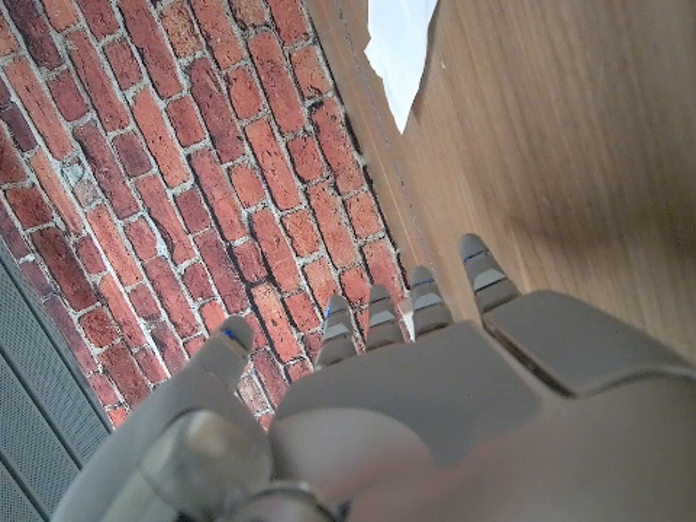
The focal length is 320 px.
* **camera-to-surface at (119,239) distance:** 69.6 centimetres
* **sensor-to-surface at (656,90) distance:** 9.1 centimetres
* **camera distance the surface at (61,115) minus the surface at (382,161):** 15.1 centimetres
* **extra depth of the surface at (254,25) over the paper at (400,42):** 39.5 centimetres
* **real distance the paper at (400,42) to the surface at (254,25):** 52.9 centimetres
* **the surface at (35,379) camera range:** 121.3 centimetres
